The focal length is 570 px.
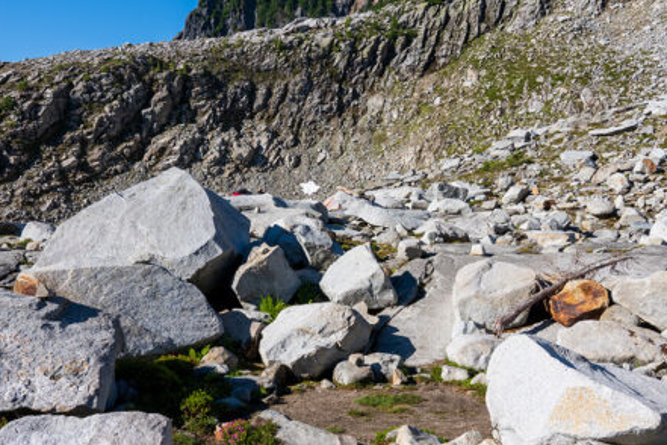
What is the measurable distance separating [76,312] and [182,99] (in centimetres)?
6369

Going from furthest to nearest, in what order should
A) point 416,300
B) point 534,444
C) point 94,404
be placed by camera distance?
point 416,300, point 94,404, point 534,444

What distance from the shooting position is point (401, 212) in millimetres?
23893

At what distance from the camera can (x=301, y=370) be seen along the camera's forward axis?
12.3 meters

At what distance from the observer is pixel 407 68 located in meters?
73.8

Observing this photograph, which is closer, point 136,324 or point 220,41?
point 136,324

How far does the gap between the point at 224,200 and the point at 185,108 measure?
56.7m

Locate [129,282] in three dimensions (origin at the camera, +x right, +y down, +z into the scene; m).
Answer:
(-4.37, 1.29, 12.33)

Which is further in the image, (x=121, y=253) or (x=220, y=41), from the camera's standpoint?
(x=220, y=41)

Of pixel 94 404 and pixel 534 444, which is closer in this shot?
pixel 534 444

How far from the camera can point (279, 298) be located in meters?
14.8

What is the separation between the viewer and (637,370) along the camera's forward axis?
34.9 ft

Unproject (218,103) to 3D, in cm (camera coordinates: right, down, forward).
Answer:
(-1407, -1458, 7105)

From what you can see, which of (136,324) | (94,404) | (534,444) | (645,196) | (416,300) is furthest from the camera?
(645,196)

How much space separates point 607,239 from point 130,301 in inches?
615

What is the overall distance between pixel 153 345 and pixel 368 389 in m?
4.62

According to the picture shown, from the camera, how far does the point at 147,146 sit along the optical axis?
2645 inches

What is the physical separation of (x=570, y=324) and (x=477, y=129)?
4935 cm

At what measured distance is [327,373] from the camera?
1245 cm

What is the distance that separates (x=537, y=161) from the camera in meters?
35.8

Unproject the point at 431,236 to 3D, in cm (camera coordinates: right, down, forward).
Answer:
(327, 49, 1859)

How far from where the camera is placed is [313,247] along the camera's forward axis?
17.2 meters

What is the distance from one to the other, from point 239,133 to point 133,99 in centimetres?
1258
